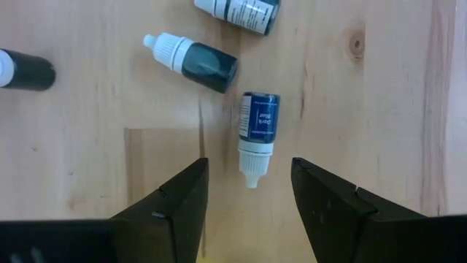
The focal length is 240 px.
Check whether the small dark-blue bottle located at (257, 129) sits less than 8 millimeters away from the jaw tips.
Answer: No
